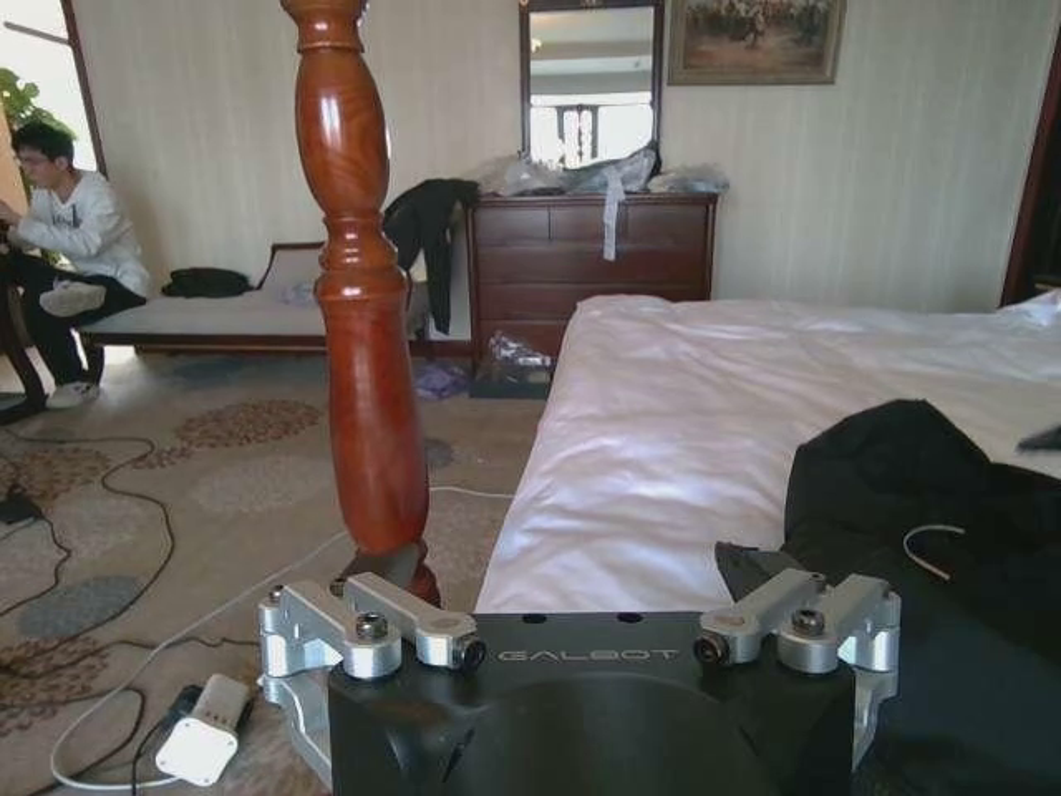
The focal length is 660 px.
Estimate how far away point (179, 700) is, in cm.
112.5
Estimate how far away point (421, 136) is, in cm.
346.0
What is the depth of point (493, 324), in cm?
325.4
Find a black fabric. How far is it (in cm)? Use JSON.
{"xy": [418, 216], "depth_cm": 278.2}
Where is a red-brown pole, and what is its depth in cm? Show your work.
Pixel: (377, 443)
Opposite edges: (318, 278), (399, 269)
Size in pixels = sqrt((399 - 318)^2 + (278 - 269)^2) = 81 px
True size: about 7.4 cm
Depth = focal length * true size / size in pixels = 660 * 7.4 / 81 = 60.3 cm
